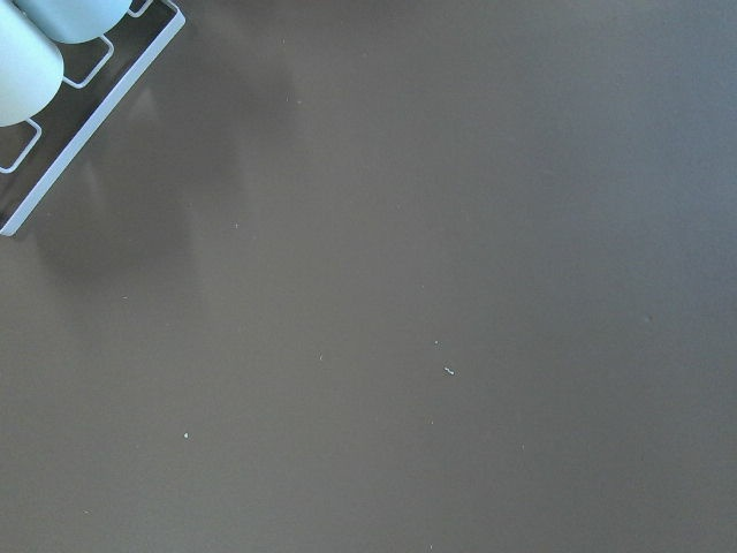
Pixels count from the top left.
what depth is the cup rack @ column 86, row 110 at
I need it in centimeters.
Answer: around 43 cm
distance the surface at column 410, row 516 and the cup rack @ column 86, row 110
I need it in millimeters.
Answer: around 409 mm
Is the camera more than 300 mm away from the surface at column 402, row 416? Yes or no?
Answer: yes
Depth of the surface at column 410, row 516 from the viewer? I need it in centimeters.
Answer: around 40 cm
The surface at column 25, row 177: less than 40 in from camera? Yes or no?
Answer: yes
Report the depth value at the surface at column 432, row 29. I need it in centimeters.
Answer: around 43 cm
